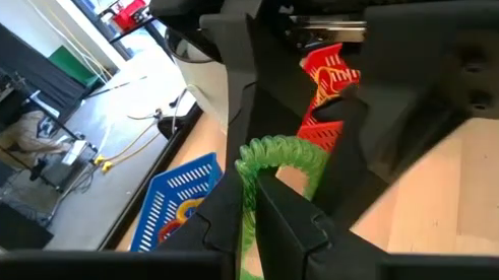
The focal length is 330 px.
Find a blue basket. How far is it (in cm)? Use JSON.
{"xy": [186, 183], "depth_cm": 46.5}
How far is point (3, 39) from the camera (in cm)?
440.1
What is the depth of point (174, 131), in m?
0.633
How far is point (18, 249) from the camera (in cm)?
248.2
